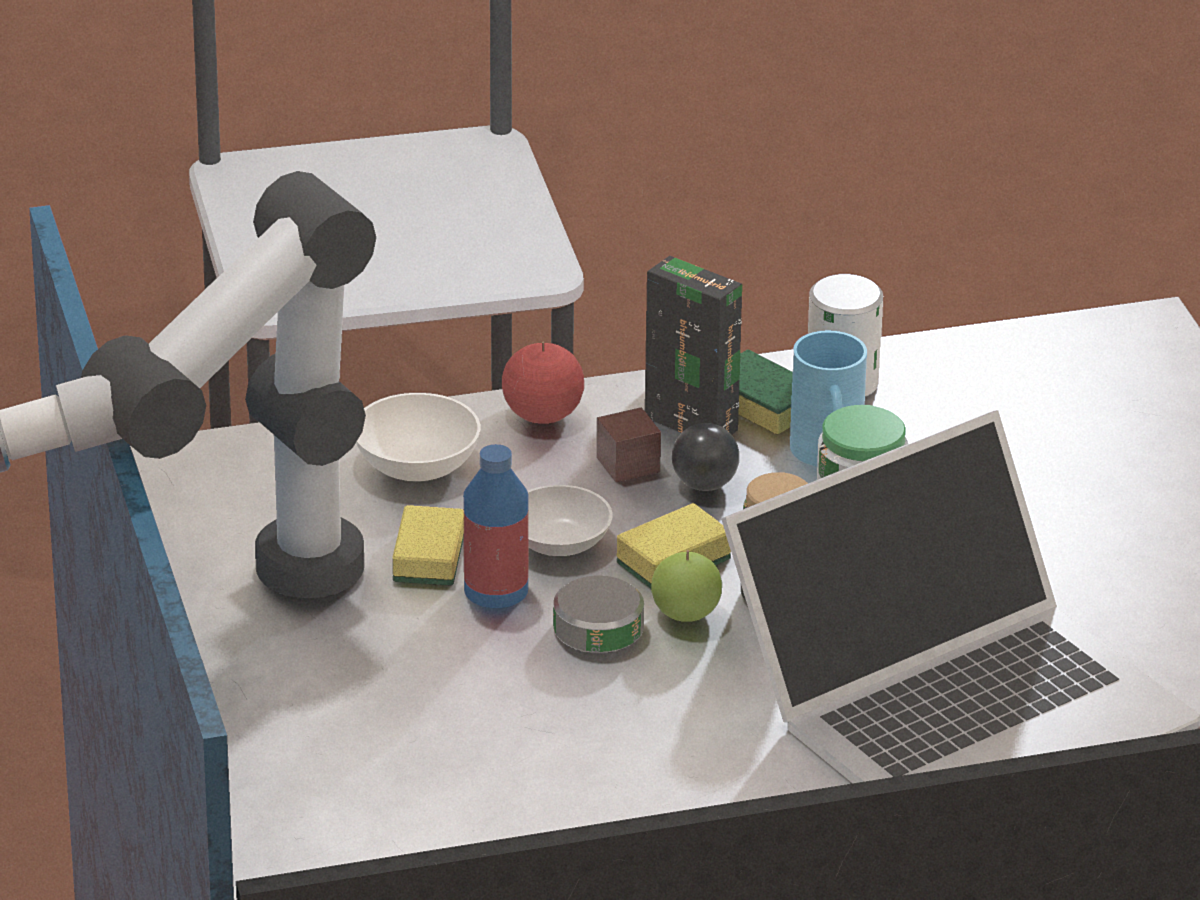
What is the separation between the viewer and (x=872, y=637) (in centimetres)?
442.5

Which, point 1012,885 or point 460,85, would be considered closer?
point 1012,885

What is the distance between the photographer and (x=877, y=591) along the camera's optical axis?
14.532 feet

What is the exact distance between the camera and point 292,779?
4315 mm

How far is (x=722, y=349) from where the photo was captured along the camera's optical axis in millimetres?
4713

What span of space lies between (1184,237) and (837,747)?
268.9 cm

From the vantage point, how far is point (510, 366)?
4.78 m

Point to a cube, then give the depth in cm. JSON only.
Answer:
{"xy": [628, 444], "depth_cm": 469.8}

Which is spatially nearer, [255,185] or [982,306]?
[255,185]

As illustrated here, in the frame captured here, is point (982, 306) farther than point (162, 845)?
Yes

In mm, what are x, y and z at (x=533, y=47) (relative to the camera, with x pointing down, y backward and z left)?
(-616, -7346, 102)

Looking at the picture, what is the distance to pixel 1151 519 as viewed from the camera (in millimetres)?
4672

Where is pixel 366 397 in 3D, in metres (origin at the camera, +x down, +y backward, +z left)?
(-0.071, -6.524, 0.317)

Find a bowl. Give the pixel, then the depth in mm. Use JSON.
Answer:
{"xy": [418, 435], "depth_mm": 4768}

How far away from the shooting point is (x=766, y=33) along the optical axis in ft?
24.24

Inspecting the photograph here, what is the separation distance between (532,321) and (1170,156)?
41.27 inches

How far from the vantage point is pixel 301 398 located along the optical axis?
4438 mm

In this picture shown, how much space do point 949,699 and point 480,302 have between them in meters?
1.59

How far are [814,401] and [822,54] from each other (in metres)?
2.69
